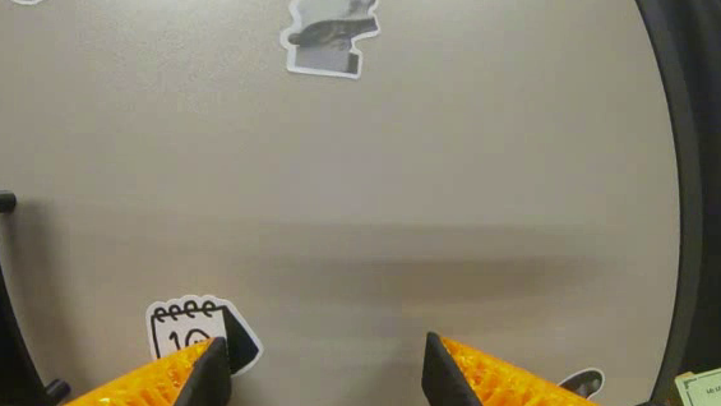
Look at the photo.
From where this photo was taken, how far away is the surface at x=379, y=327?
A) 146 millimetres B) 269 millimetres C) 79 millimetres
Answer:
A)
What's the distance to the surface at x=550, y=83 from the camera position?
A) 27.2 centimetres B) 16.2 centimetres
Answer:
B)
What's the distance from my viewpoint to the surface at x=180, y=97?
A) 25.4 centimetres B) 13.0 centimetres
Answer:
B)
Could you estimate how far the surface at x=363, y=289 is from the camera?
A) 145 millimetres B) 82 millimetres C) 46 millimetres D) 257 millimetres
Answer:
A)
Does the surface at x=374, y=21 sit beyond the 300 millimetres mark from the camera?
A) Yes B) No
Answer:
B)
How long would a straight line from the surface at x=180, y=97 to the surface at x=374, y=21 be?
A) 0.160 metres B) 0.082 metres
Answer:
B)
